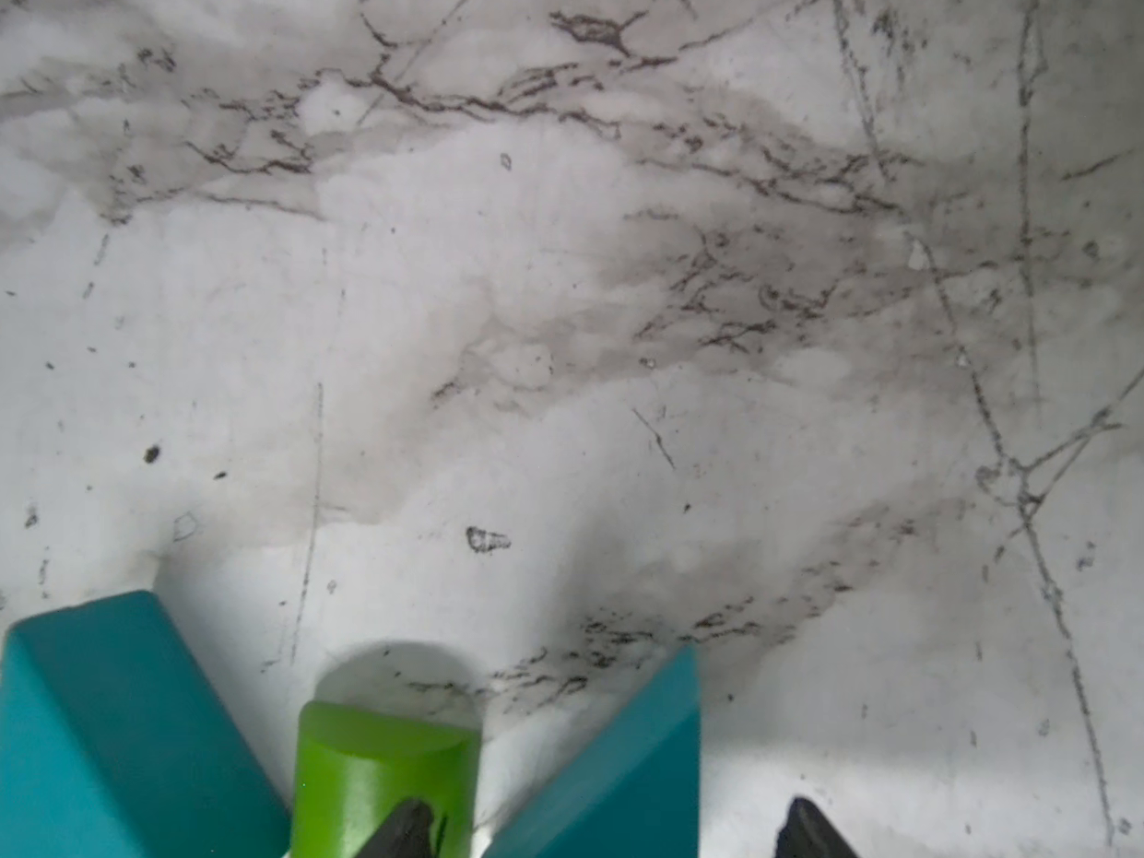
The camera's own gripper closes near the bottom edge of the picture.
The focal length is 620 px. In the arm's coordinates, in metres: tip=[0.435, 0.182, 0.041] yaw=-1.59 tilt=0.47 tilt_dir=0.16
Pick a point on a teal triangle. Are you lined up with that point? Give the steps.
Teal triangle: at (600, 846)
Where the gripper would land: (616, 850)
Gap right in the picture ≈ -0.002 m
Gap up in the picture ≈ 0.002 m
Picture right, in the arm's axes = (cos(yaw), sin(yaw)) = (cos(-1.59), sin(-1.59)) = (-0.019, -1.000)
Picture up, in the arm's axes = (-sin(yaw), cos(yaw)) = (1.000, -0.019)
Move = gap right × picture right + gap up × picture up = -0.002 × (-0.019, -1.000) + 0.002 × (1.000, -0.019) = (0.002, 0.002) m
New position = tip + move = (0.435, 0.182) + (0.002, 0.002) = (0.437, 0.184) m
Length of the move = √(0.002² + 0.002²) = 0.003 m
Lined up (within 0.02 m)? 0.003 < 0.02, so yes
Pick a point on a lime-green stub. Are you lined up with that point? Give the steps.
Lime-green stub: at (370, 786)
Where the gripper would land: (616, 850)
Gap right in the picture ≈ -0.044 m
Gap up in the picture ≈ 0.003 m
Picture right, in the arm's axes = (cos(yaw), sin(yaw)) = (cos(-1.59), sin(-1.59)) = (-0.019, -1.000)
Picture up, in the arm's axes = (-sin(yaw), cos(yaw)) = (1.000, -0.019)
Move = gap right × picture right + gap up × picture up = -0.044 × (-0.019, -1.000) + 0.003 × (1.000, -0.019) = (0.004, 0.044) m
New position = tip + move = (0.435, 0.182) + (0.004, 0.044) = (0.439, 0.226) m
Length of the move = √(0.004² + 0.044²) = 0.044 m
Lined up (within 0.02 m)? 0.044 ≥ 0.02, so no
